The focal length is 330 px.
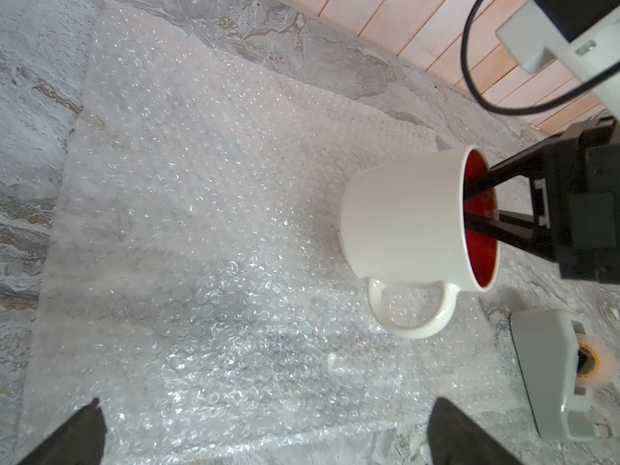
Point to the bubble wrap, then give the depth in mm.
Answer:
(199,242), 225 mm

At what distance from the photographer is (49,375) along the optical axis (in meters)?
0.155

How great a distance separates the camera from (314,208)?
0.295 m

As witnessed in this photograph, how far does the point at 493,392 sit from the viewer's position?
34.1 centimetres

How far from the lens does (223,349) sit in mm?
210

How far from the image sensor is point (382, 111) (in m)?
0.411

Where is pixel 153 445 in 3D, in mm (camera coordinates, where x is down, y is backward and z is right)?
(109, -172, -86)

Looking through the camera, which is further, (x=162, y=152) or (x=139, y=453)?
(x=162, y=152)

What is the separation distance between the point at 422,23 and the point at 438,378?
430 millimetres

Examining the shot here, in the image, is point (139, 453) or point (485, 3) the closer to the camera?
point (139, 453)

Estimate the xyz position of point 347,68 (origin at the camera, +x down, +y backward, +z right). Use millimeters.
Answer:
(-184, -403, 42)

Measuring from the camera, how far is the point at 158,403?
0.589 feet

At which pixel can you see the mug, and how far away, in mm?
(403, 216), 211 mm

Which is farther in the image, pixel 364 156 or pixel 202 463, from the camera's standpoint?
pixel 364 156

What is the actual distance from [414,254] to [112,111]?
0.737 ft

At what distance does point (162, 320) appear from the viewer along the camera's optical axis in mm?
195

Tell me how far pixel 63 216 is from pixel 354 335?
22.1cm

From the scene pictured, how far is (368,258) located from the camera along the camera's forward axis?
9.10 inches

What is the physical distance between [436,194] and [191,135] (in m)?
0.179
